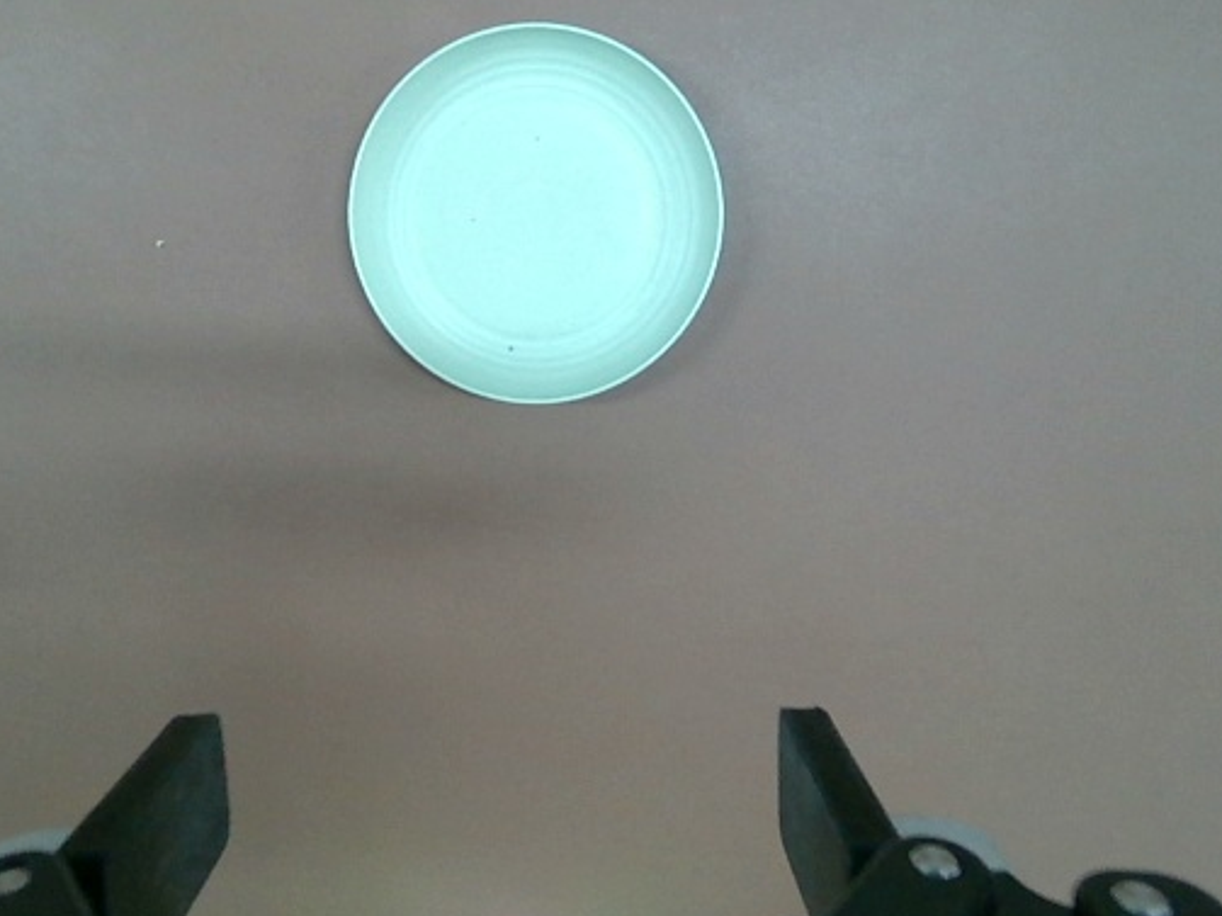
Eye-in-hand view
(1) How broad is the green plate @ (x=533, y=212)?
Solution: 8.8 inches
